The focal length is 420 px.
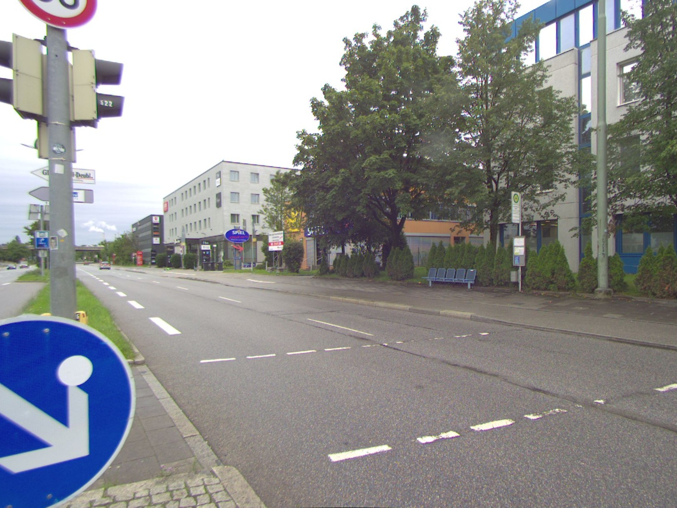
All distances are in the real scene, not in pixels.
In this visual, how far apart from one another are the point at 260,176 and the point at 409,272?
161 ft

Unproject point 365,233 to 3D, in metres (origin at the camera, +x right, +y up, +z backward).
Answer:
(1.91, 1.32, -28.70)

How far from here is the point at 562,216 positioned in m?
22.4

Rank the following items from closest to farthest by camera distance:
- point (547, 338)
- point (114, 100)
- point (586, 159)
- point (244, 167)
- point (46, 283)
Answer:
point (114, 100) → point (46, 283) → point (547, 338) → point (586, 159) → point (244, 167)

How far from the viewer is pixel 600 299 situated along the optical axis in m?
11.8

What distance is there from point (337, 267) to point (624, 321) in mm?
18092

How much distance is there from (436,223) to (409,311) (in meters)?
31.1

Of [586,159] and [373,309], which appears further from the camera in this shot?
[586,159]

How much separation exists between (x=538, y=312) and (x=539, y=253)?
4897 mm

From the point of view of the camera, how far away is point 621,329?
8333 millimetres

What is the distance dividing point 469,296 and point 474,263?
299 cm

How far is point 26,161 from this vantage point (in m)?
1.46

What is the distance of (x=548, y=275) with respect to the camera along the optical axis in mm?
14363

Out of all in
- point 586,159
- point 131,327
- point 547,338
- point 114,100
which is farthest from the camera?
point 586,159

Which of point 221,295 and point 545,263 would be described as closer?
point 545,263

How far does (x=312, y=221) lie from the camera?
1116 inches

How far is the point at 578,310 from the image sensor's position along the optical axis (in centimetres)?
1049

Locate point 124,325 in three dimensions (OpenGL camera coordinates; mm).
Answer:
(-4811, -1557, -9512)

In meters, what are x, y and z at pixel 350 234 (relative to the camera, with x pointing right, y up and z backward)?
(0.84, 1.21, -27.29)

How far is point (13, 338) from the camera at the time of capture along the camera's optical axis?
689 cm

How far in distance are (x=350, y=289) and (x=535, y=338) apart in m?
10.7

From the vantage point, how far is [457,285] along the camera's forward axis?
1681 cm

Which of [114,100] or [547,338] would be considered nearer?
[114,100]
